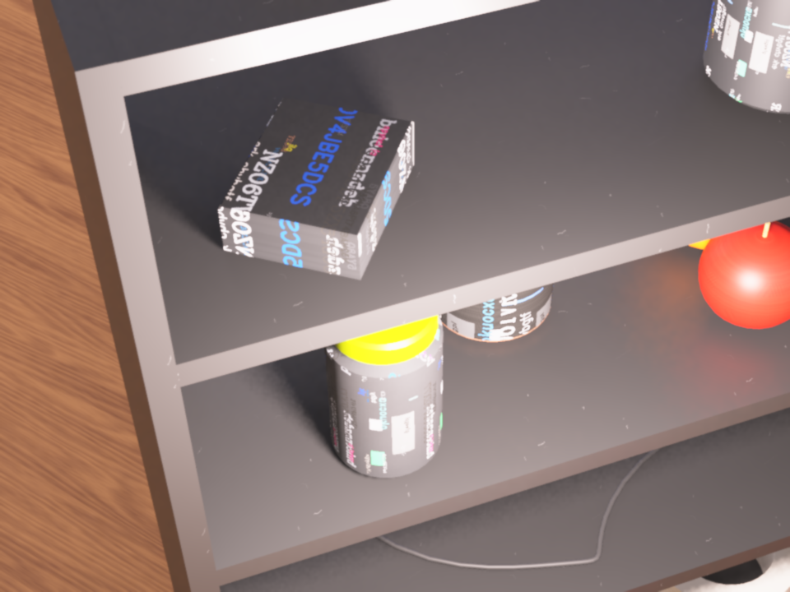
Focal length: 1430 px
Any idea how far the jar near (387, 398) is from the box near (318, 187)?
=> Around 4.9 inches
Any idea how far the point at (758, 576) is from the point at (499, 589)?
=> Around 11.4 inches
Any idea how far the point at (727, 575) is from the point at (145, 54)?
=> Around 29.8 inches
Any idea how far the point at (729, 588) is from the point at (747, 495)?
=> Around 4.5 inches
please estimate depth for the point at (727, 575)
=> Around 43.5 inches
I wonder if the jar near (387, 398) is further away from the camera than the point at (729, 588). (yes/no)
=> No
